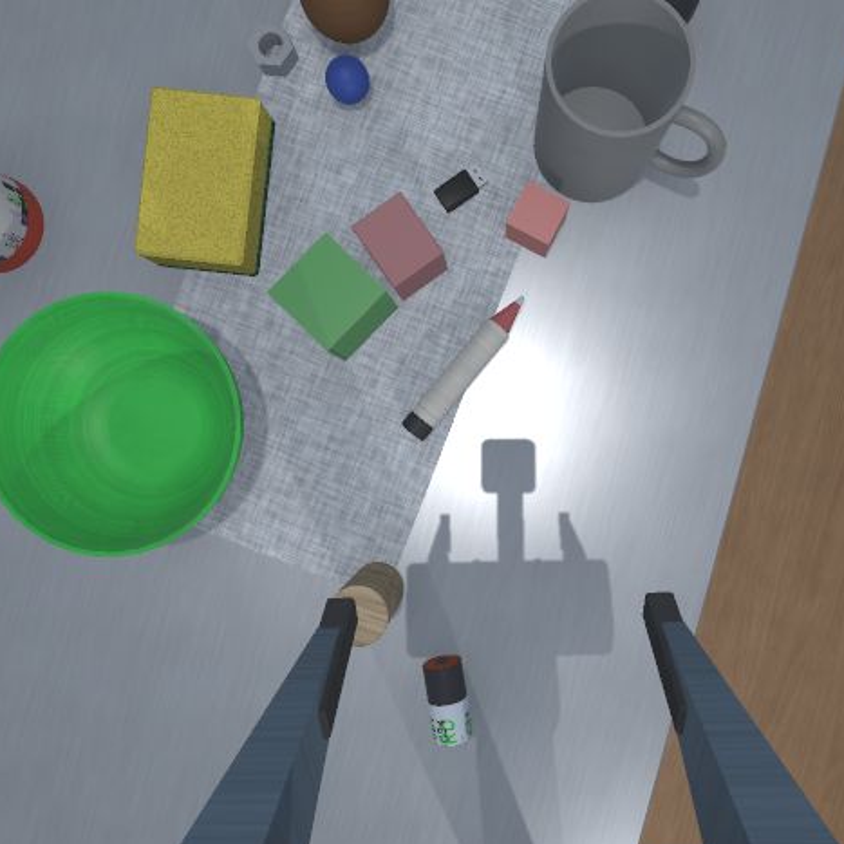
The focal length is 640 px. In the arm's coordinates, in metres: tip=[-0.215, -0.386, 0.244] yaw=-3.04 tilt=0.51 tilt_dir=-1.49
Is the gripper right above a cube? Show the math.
Cube: pixel (333, 297)
Spot straight below the gripper: (494, 487)
Gap right in the image ≈ -0.093 m
Gap up in the image ≈ 0.120 m
Image right, in the arm's axes = (cos(yaw), sin(yaw)) = (cos(-3.04), sin(-3.04)) = (-0.995, -0.101)
Image up, in the arm's axes = (-sin(yaw), cos(yaw)) = (0.101, -0.995)
Move = gap right × image right + gap up × image up = -0.093 × (-0.995, -0.101) + 0.120 × (0.101, -0.995) = (0.105, -0.110) m
Target = tip + move = (-0.215, -0.386) + (0.105, -0.110) = (-0.110, -0.496) m
Length of the move = √(0.105² + (-0.110)²) = 0.152 m
Lined up (within 0.02 m)? 0.152 ≥ 0.02, so no
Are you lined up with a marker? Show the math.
Marker: pixel (461, 371)
Spot straight below the gripper: (494, 487)
Gap right in the image ≈ -0.019 m
Gap up in the image ≈ 0.077 m
Image right, in the arm's axes = (cos(yaw), sin(yaw)) = (cos(-3.04), sin(-3.04)) = (-0.995, -0.101)
Image up, in the arm's axes = (-sin(yaw), cos(yaw)) = (0.101, -0.995)
Move = gap right × image right + gap up × image up = -0.019 × (-0.995, -0.101) + 0.077 × (0.101, -0.995) = (0.027, -0.075) m
Target = tip + move = (-0.215, -0.386) + (0.027, -0.075) = (-0.188, -0.461) m
Length of the move = √(0.027² + (-0.075)²) = 0.080 m
Lined up (within 0.02 m)? 0.080 ≥ 0.02, so no
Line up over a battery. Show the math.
Battery: pixel (447, 700)
Spot straight below the gripper: (494, 487)
Gap right in the image ≈ -0.034 m
Gap up in the image ≈ -0.132 m
Image right, in the arm's axes = (cos(yaw), sin(yaw)) = (cos(-3.04), sin(-3.04)) = (-0.995, -0.101)
Image up, in the arm's axes = (-sin(yaw), cos(yaw)) = (0.101, -0.995)
Move = gap right × image right + gap up × image up = -0.034 × (-0.995, -0.101) + (-0.132) × (0.101, -0.995) = (0.020, 0.135) m
Target = tip + move = (-0.215, -0.386) + (0.020, 0.135) = (-0.195, -0.251) m
Length of the move = √(0.020² + 0.135²) = 0.136 m
Lined up to begin with (within 0.02 m)? 0.136 ≥ 0.02, so no
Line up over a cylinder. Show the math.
Cylinder: pixel (373, 599)
Spot straight below the gripper: (494, 487)
Gap right in the image ≈ -0.071 m
Gap up in the image ≈ -0.056 m
Image right, in the arm's axes = (cos(yaw), sin(yaw)) = (cos(-3.04), sin(-3.04)) = (-0.995, -0.101)
Image up, in the arm's axes = (-sin(yaw), cos(yaw)) = (0.101, -0.995)
Move = gap right × image right + gap up × image up = -0.071 × (-0.995, -0.101) + (-0.056) × (0.101, -0.995) = (0.065, 0.063) m
Target = tip + move = (-0.215, -0.386) + (0.065, 0.063) = (-0.150, -0.323) m
Length of the move = √(0.065² + 0.063²) = 0.091 m
Lined up to begin with (within 0.02 m)? 0.091 ≥ 0.02, so no
